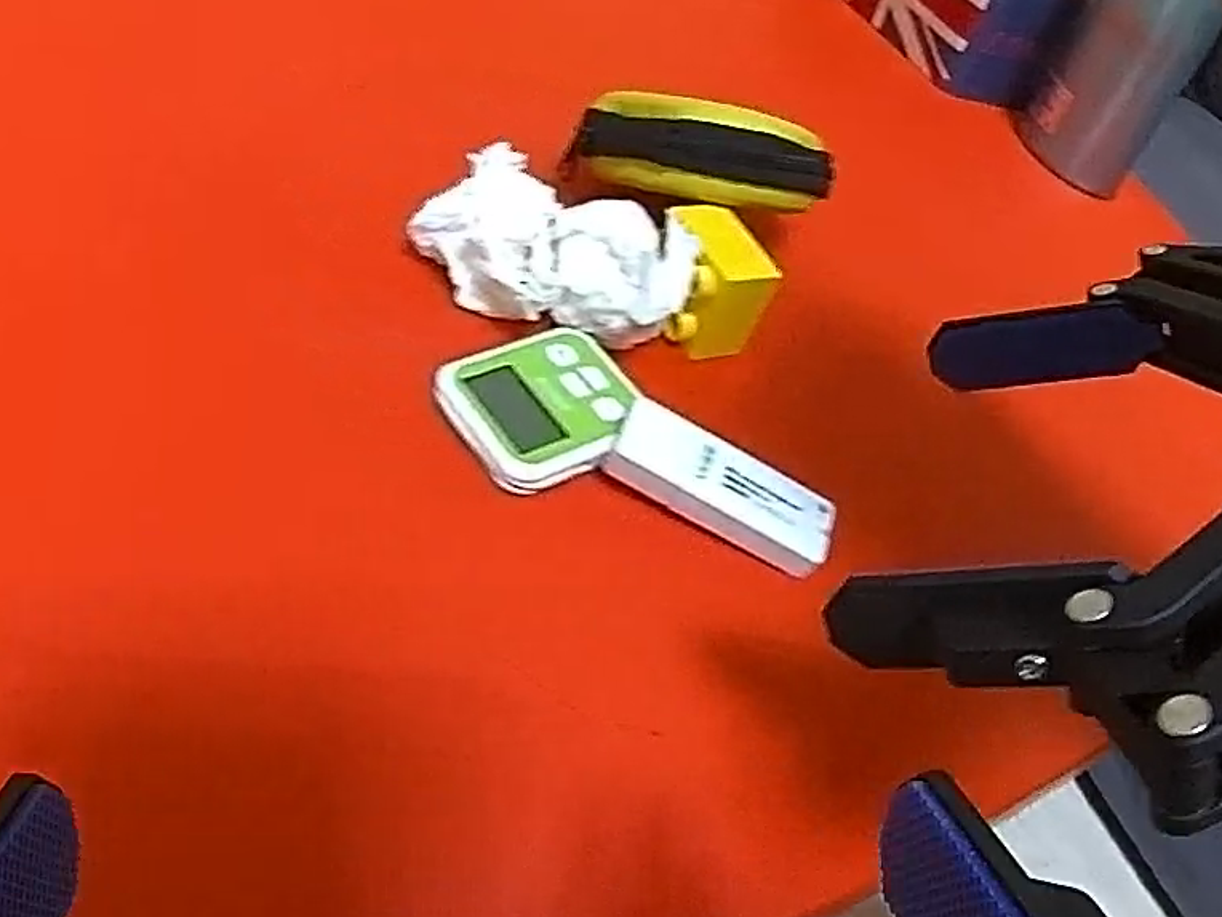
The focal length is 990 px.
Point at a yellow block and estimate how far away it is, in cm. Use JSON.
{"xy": [730, 282], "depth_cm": 25.0}
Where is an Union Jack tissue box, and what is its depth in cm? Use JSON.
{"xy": [979, 0], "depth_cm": 40.4}
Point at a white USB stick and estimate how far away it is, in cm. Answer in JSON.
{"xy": [677, 463], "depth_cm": 22.7}
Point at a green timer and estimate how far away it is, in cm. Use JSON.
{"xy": [544, 405], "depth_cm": 24.0}
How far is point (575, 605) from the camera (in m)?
0.21
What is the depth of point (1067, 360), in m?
0.20
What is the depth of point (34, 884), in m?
0.10
